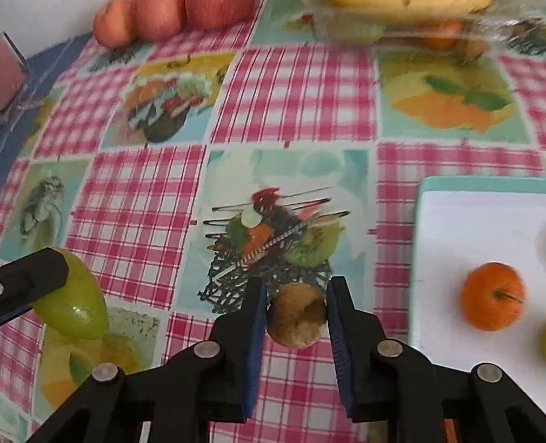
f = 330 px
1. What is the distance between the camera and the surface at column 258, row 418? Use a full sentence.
The distance from the camera to the surface at column 258, row 418 is 6.4 inches.
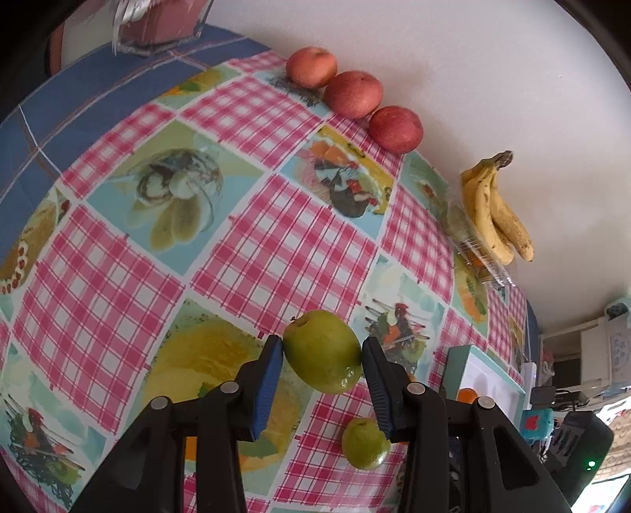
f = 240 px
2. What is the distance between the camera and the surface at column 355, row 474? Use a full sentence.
The distance from the camera to the surface at column 355, row 474 is 6.4 inches.
